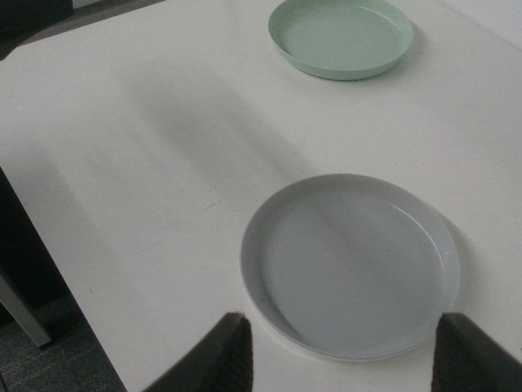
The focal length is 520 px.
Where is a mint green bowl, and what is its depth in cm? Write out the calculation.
Pixel: (341, 38)
Edges: (273, 39), (411, 39)
Size in the image = 411 − 273 = 138 px
Real size ≈ 17.1 cm
Depth = focal length × real size / size in the image = 520 × 17.1 / 138 = 64.4 cm
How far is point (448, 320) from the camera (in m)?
0.109
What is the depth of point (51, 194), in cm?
50.9
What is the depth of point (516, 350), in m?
0.420
